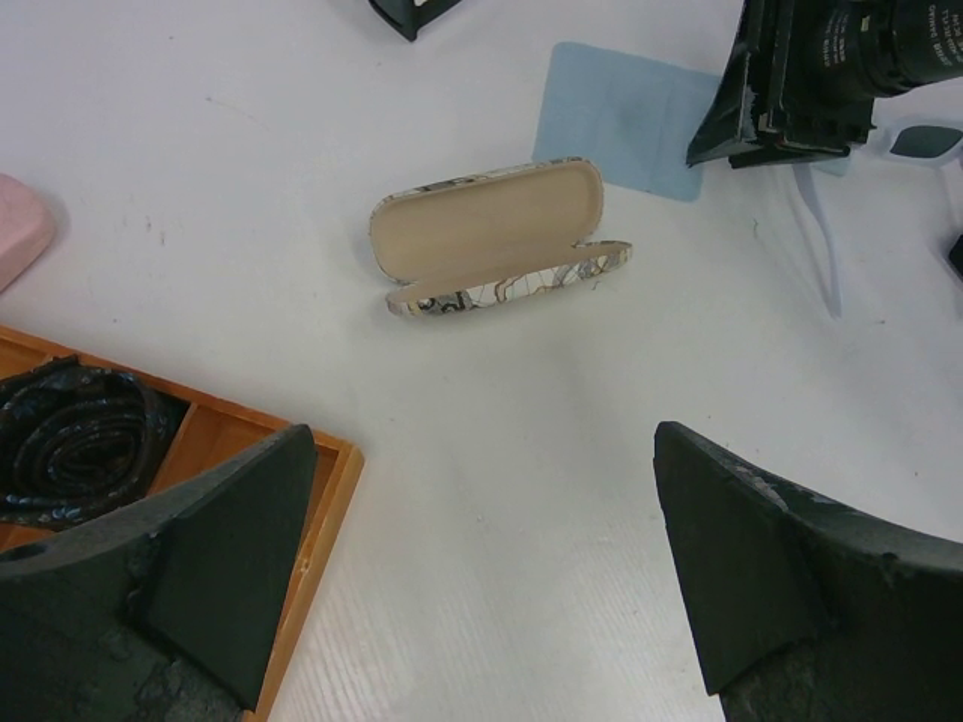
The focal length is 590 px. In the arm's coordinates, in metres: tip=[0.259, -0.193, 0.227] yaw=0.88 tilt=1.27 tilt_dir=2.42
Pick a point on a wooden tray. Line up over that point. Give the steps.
Wooden tray: pixel (218, 427)
Spot straight below the gripper: (454, 528)
Error right in the picture ≈ -0.139 m
Error up in the picture ≈ 0.055 m
Picture right, in the arm's axes = (cos(yaw), sin(yaw)) = (cos(0.88), sin(0.88)) = (0.637, 0.771)
Picture up, in the arm's axes = (-sin(yaw), cos(yaw)) = (-0.771, 0.637)
Move = error right × picture right + error up × picture up = -0.139 × (0.637, 0.771) + 0.055 × (-0.771, 0.637) = (-0.131, -0.072) m
New position = tip + move = (0.259, -0.193) + (-0.131, -0.072) = (0.128, -0.265) m
Length of the move = √((-0.131)² + (-0.072)²) = 0.149 m
Lined up before moving (within 0.02 m)? 0.149 ≥ 0.02, so no
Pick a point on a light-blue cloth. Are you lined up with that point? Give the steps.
Light-blue cloth: pixel (623, 112)
Spot straight below the gripper: (454, 528)
Error right in the picture ≈ 0.129 m
Error up in the picture ≈ 0.317 m
Picture right, in the arm's axes = (cos(yaw), sin(yaw)) = (cos(0.88), sin(0.88)) = (0.637, 0.771)
Picture up, in the arm's axes = (-sin(yaw), cos(yaw)) = (-0.771, 0.637)
Move = error right × picture right + error up × picture up = 0.129 × (0.637, 0.771) + 0.317 × (-0.771, 0.637) = (-0.162, 0.301) m
New position = tip + move = (0.259, -0.193) + (-0.162, 0.301) = (0.097, 0.108) m
Length of the move = √((-0.162)² + 0.301²) = 0.342 m
Lined up (within 0.02 m)? 0.342 ≥ 0.02, so no
